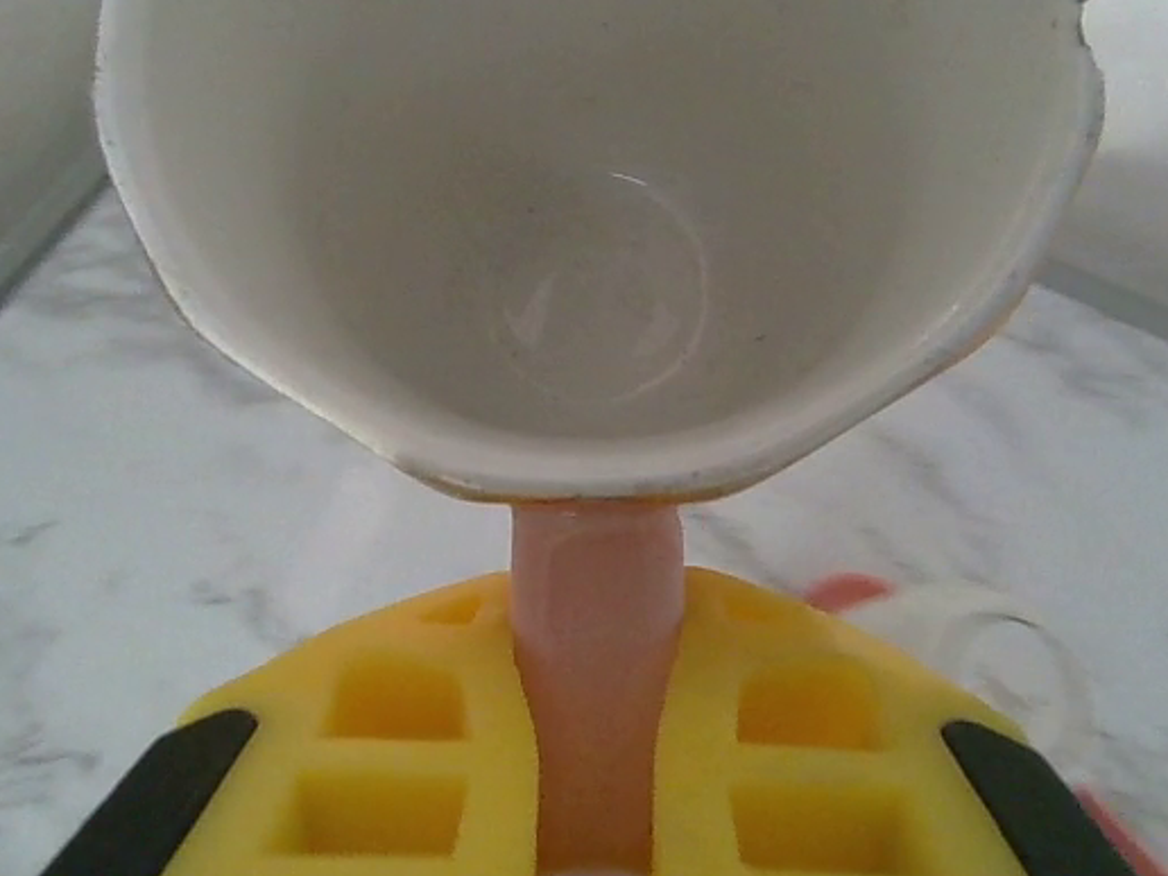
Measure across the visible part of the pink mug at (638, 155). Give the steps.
Physical size ≈ 7.3 cm
Endpoints: (105, 155), (1089, 155)
Size in the image = 1089 - 105 = 984 px
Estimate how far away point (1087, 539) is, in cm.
42.7
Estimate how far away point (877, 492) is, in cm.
41.9
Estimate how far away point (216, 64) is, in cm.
8.2
